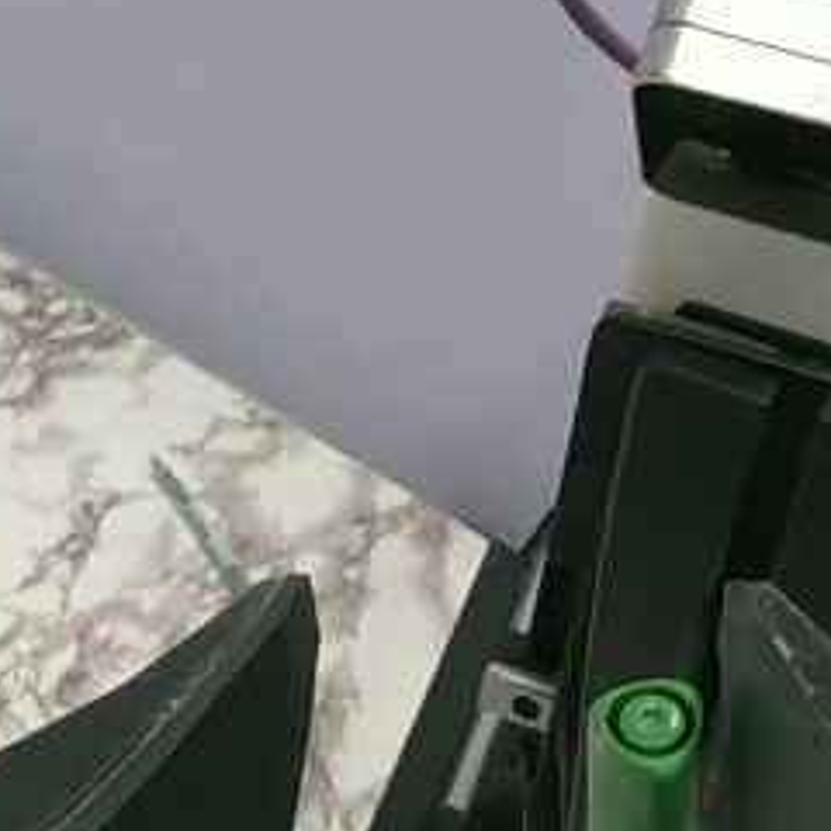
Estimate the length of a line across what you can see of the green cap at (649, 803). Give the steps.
True size ≈ 1.1 cm
Edges: (590, 803), (694, 803)
Apparent size = 694 - 590 = 104 px
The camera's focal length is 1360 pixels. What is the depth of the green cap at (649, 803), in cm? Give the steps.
Distance from the camera = focal length · true size / apparent size = 1360 · 1.1 / 104 = 14.4 cm
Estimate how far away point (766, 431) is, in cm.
21.3
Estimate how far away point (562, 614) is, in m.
0.253
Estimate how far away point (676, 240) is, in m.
0.227
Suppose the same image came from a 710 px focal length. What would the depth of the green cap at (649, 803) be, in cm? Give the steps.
Distance from the camera = focal length · true size / apparent size = 710 · 1.1 / 104 = 7.5 cm
